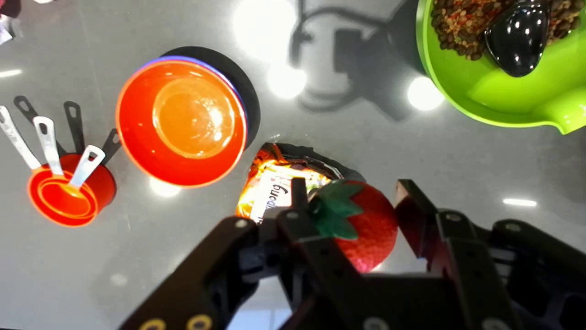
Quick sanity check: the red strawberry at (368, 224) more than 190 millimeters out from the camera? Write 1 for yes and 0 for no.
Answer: 0
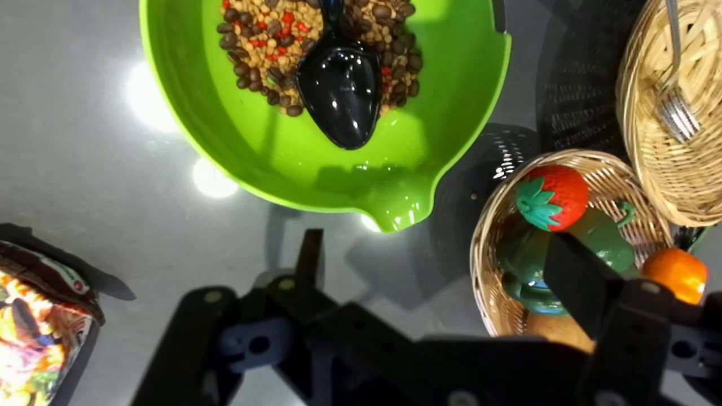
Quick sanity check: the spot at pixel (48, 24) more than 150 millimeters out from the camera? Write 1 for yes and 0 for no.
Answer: 1
